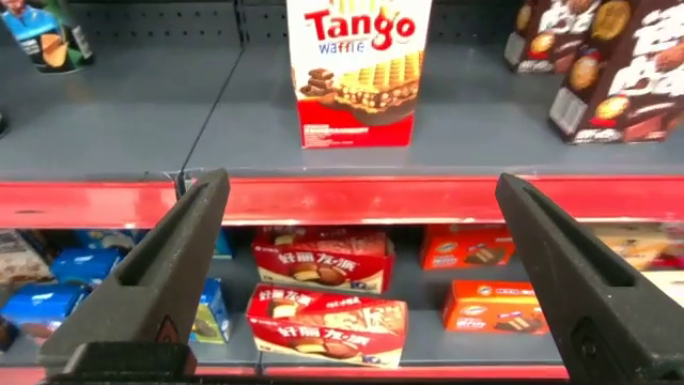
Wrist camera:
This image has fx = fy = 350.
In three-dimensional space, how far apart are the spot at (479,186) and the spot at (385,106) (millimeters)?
around 104 mm
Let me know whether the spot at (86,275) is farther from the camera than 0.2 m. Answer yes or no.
yes
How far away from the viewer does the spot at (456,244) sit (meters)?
around 0.636 m
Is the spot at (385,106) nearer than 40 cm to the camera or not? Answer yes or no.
yes
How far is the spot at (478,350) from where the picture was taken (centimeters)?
around 56.9 cm
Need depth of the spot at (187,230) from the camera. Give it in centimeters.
around 9.3 cm
